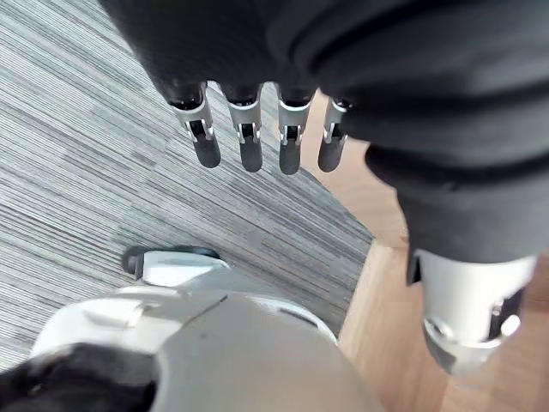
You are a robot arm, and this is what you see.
Query: How far is pixel (122, 128) from pixel (399, 246) (cm)? Format: JSON
Result: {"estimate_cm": 69.1}
Query: Estimate depth: pixel (45, 106). [cm] Format: JSON
Result: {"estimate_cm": 48.0}
Query: Is the separation between pixel (399, 246) and the camera under 100 centimeters? Format: JSON
Result: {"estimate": true}
Query: How far back from the lens is pixel (401, 183) (cm)? Format: JSON
Result: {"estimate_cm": 6.0}
Query: Based on this photo, what's the distance between pixel (74, 185) and pixel (418, 251) (cm)? Format: JSON
Result: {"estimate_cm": 60.6}
